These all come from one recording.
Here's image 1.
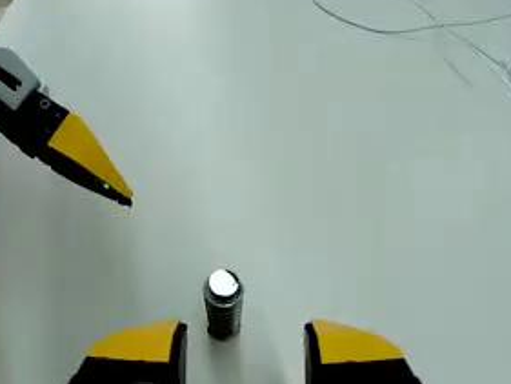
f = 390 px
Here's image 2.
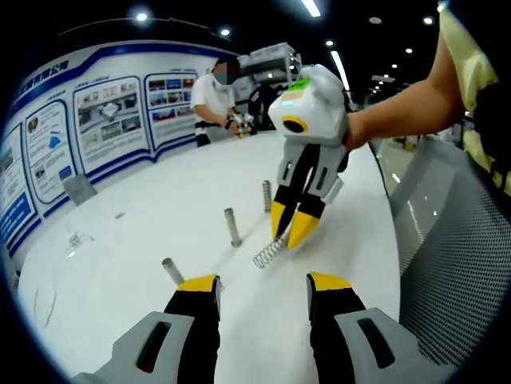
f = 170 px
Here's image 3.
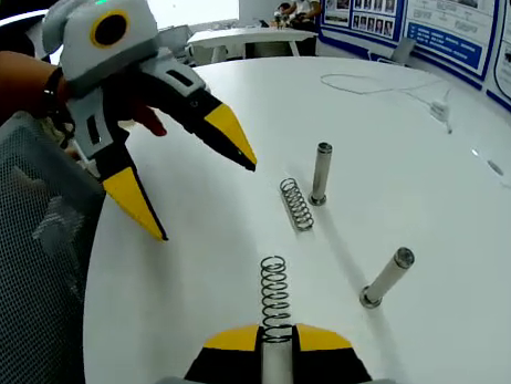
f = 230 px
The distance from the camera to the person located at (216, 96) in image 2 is 125.1 centimetres.
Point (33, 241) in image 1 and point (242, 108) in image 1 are 18.0 centimetres apart.
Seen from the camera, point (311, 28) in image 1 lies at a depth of 37.8 centimetres.
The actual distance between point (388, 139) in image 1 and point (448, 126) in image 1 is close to 6.8 centimetres.
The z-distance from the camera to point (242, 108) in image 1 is 29.1 centimetres.
